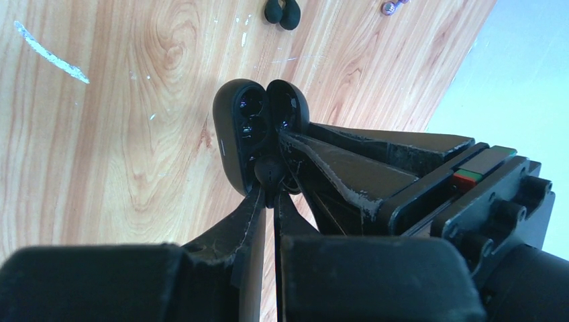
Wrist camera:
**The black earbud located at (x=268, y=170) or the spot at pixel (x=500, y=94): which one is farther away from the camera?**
the spot at pixel (x=500, y=94)

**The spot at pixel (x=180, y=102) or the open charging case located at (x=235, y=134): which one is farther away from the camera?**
the spot at pixel (x=180, y=102)

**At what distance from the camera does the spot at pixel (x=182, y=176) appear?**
approx. 8.5 inches

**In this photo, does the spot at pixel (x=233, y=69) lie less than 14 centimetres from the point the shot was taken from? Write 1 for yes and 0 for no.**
0

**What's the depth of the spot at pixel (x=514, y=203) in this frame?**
approx. 3.3 inches

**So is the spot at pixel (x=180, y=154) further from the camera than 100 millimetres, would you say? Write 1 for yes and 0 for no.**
1

